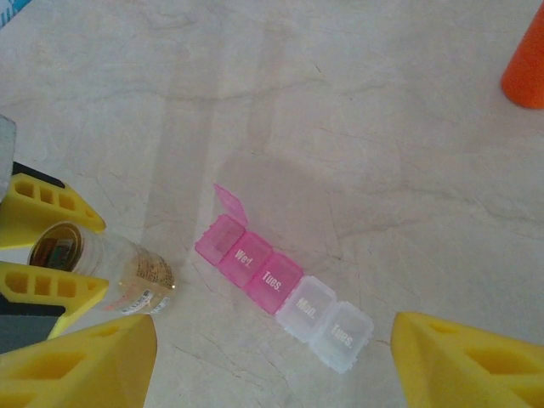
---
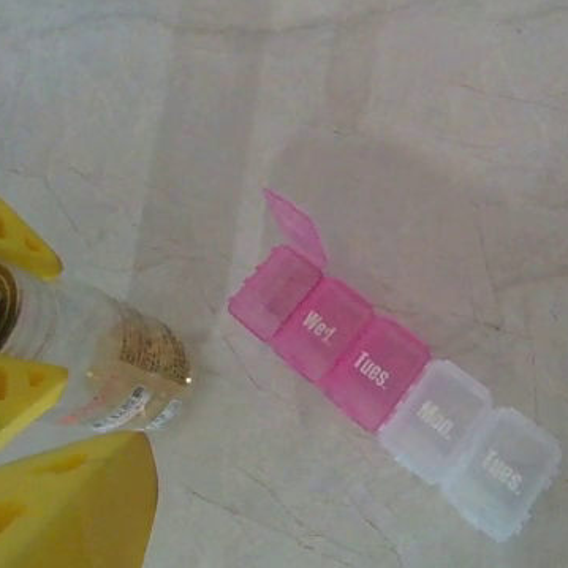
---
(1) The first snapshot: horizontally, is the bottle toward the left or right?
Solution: left
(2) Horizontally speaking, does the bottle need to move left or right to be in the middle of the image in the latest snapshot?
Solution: right
